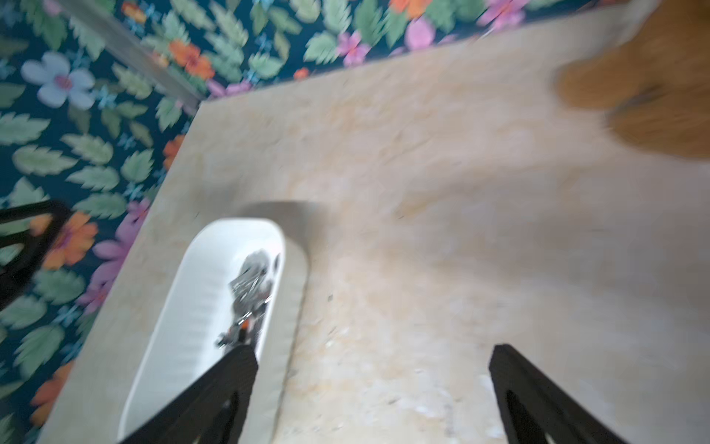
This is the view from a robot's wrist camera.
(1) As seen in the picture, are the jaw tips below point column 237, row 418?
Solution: No.
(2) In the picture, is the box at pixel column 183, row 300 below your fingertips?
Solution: No.
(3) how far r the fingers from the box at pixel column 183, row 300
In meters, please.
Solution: Roughly 0.32 metres.
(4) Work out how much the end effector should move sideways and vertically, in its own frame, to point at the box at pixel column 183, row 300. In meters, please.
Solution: Left 0.23 metres and down 0.14 metres.
